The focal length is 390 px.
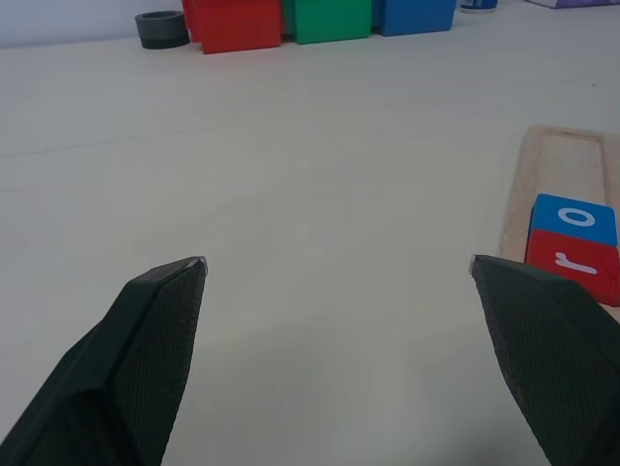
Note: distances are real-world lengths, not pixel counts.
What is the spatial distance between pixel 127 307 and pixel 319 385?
0.243 ft

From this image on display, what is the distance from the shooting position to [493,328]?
0.09m

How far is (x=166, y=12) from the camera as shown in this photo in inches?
21.43

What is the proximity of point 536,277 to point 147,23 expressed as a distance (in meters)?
0.57

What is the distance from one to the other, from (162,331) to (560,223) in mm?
179

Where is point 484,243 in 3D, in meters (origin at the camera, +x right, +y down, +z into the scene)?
(0.085, 0.005, 0.190)

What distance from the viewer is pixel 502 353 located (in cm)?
8.9

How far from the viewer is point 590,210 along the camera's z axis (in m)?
0.18

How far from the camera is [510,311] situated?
0.09 metres

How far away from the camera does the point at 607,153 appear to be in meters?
0.25

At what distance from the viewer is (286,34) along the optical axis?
1.725ft

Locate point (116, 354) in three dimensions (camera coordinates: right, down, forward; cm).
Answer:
(-3.0, 1.9, 6.0)

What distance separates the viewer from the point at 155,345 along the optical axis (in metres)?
0.07

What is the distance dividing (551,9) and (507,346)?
79.2 centimetres

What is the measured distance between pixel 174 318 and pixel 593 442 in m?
0.08

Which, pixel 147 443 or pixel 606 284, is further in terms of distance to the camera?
pixel 606 284

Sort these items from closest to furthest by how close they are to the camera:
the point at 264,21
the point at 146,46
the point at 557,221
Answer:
the point at 557,221 → the point at 264,21 → the point at 146,46

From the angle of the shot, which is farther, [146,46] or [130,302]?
[146,46]

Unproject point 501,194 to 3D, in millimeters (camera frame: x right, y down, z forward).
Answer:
(108, -21, 221)

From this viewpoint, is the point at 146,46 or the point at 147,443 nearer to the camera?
the point at 147,443

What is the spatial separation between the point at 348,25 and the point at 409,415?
510mm

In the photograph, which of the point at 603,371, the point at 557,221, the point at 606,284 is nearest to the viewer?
the point at 603,371

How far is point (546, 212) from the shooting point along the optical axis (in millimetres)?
184
